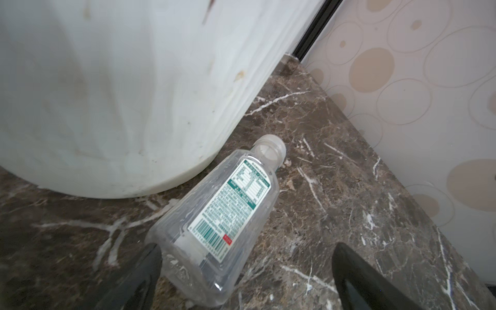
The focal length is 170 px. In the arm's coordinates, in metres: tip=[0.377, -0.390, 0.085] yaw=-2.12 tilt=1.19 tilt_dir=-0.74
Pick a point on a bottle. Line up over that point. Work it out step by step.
Bottle: pixel (205, 235)
Spot straight below the gripper: (235, 260)
Gap right in the picture ≈ -0.019 m
Gap up in the picture ≈ 0.010 m
Picture right, in the arm's axes = (cos(yaw), sin(yaw)) = (cos(-2.12), sin(-2.12)) = (-0.522, -0.853)
Picture up, in the arm's axes = (-sin(yaw), cos(yaw)) = (0.853, -0.522)
Move = gap right · picture right + gap up · picture up = -0.019 · (-0.522, -0.853) + 0.010 · (0.853, -0.522) = (0.018, 0.011) m
New position = tip + move = (0.377, -0.390) + (0.018, 0.011) = (0.395, -0.379) m
Length of the move = √(0.018² + 0.011²) = 0.021 m
Already lined up (within 0.02 m)? 0.021 ≥ 0.02, so no
